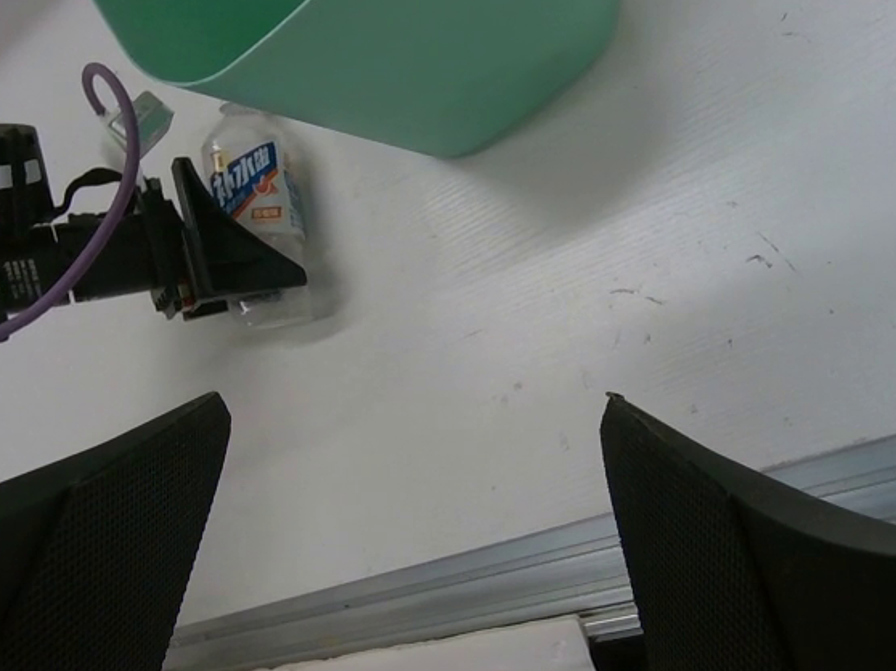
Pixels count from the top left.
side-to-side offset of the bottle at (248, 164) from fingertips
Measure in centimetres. 14.2 left
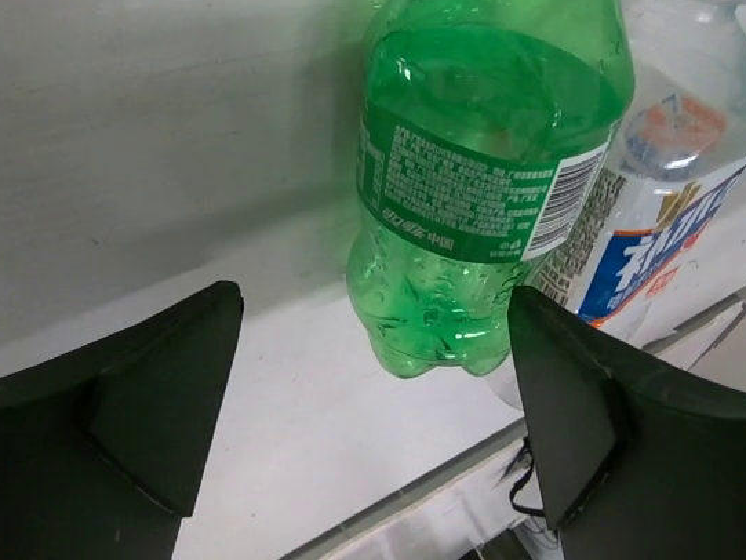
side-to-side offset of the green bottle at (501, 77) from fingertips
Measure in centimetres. 2.8 right
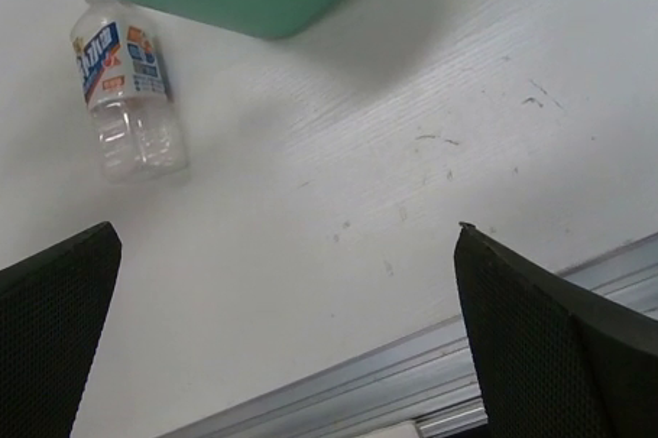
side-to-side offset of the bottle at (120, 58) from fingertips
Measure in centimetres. 16.5 left
